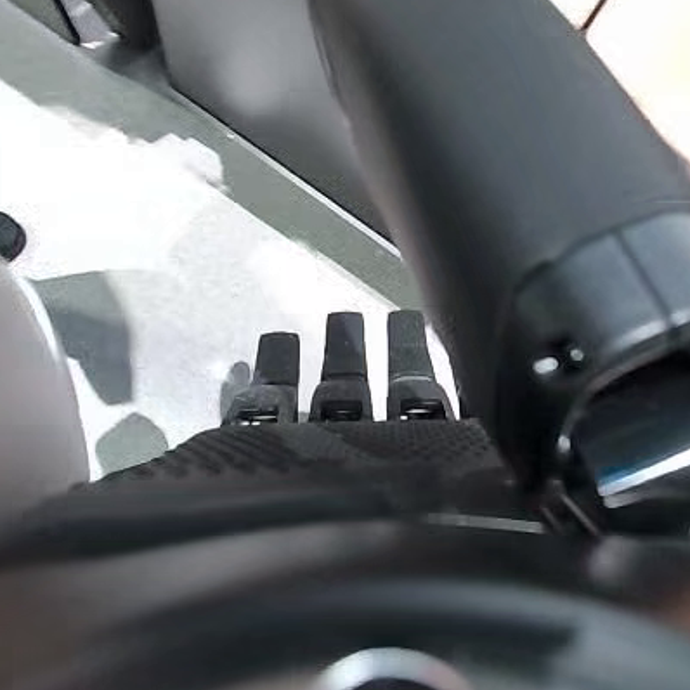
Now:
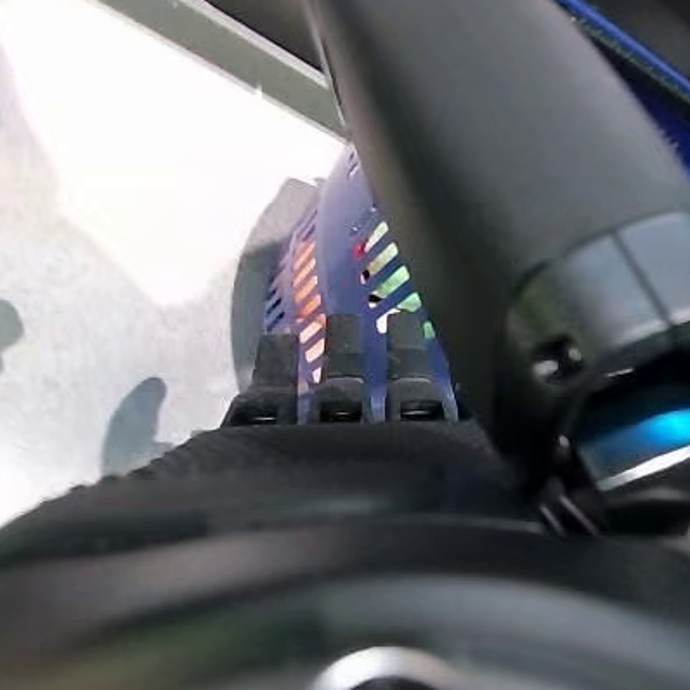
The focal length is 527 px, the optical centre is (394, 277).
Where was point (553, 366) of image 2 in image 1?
on the gripper
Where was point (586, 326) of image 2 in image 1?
on the gripper
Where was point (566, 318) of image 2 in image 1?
on the gripper
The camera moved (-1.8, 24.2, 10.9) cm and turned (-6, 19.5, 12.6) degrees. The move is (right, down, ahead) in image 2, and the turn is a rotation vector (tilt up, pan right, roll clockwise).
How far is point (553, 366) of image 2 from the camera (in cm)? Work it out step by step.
In image 1: it moves with the camera, so can't triangulate
Estimated depth ≈ 5.7 cm
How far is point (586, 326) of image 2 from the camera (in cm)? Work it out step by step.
In image 1: it moves with the camera, so can't triangulate
Estimated depth ≈ 5.4 cm
